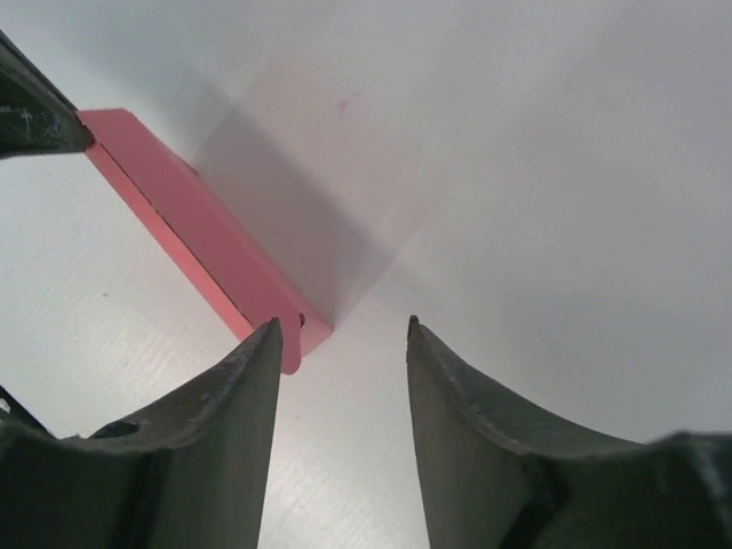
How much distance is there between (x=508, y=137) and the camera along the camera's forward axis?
0.28 m

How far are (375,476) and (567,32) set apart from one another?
0.27 metres

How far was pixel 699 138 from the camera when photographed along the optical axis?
10.81 inches

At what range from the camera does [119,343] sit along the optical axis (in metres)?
0.28

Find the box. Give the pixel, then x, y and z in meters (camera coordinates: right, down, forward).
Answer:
(203, 246), at (-0.068, -0.012, 0.204)

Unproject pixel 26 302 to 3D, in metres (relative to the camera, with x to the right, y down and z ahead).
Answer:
(-0.206, 0.017, 0.290)

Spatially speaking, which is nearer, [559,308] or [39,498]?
[39,498]

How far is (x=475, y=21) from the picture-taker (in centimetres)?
29.0

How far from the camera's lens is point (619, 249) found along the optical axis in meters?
0.27

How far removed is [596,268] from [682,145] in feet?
0.27

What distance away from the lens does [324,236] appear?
283mm

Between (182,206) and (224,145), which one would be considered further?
(224,145)

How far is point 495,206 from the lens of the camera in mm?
278

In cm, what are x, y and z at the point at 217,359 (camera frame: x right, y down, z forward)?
(-8.5, 4.9, 27.9)

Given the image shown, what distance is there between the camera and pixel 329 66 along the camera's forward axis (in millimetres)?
293

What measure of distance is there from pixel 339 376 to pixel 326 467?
50mm

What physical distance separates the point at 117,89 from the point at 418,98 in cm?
18.6

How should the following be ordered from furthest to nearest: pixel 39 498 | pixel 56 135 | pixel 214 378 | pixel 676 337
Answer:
pixel 676 337 → pixel 56 135 → pixel 214 378 → pixel 39 498
